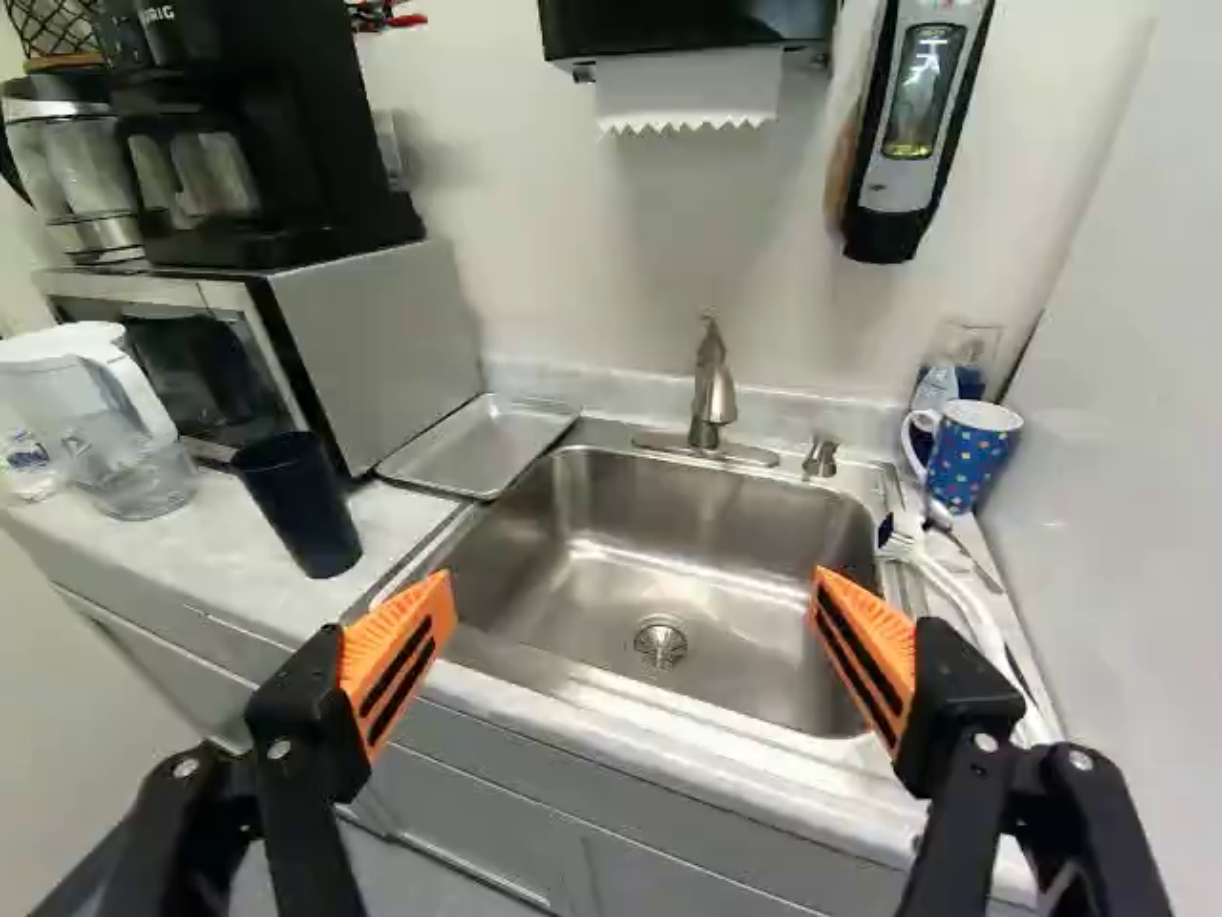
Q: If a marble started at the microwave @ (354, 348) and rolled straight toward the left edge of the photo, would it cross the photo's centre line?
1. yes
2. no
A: 2.
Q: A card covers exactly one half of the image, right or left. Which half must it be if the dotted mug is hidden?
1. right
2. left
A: 1.
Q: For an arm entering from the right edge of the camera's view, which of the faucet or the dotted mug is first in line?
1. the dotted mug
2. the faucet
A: 1.
